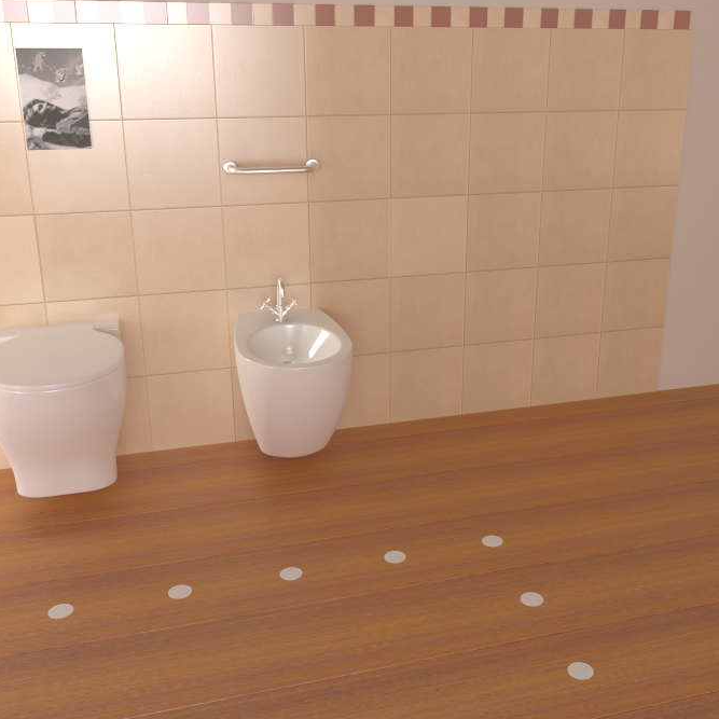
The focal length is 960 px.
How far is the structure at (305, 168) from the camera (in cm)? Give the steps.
Edge pixels: (223, 168), (319, 165)
Real size: about 29.3 cm
Size in the image = sqrt((319 - 223)^2 + (168 - 165)^2) = 96 px
Depth = focal length * real size / size in the image = 960 * 29.3 / 96 = 293.0 cm
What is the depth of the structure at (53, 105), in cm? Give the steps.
Edge pixels: (48, 48), (58, 149)
Real size: about 28.5 cm
Size in the image = sqrt((58 - 48)^2 + (149 - 48)^2) = 101 px
Depth = focal length * real size / size in the image = 960 * 28.5 / 101 = 270.9 cm
